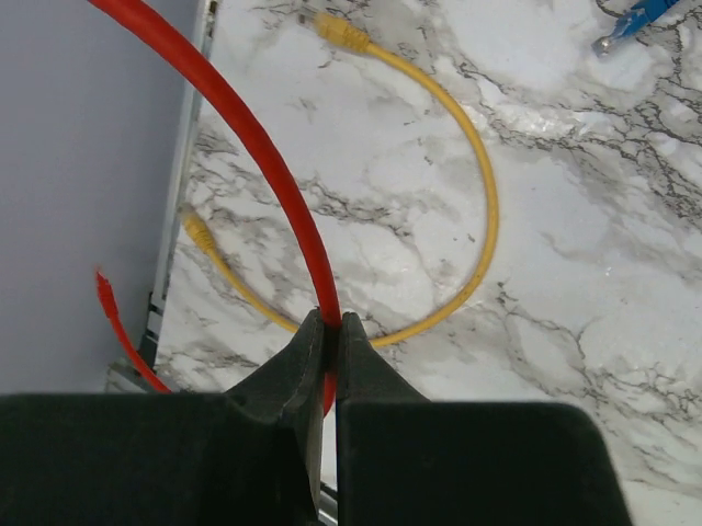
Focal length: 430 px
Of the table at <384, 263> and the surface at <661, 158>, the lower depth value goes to the surface at <661, 158>.
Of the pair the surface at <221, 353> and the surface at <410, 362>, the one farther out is the surface at <221, 353>.
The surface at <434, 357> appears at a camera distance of 29.0 cm.
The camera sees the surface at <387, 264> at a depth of 28.8 cm.
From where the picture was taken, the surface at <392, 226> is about 28.0 cm away.
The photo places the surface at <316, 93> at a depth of 27.9 cm.
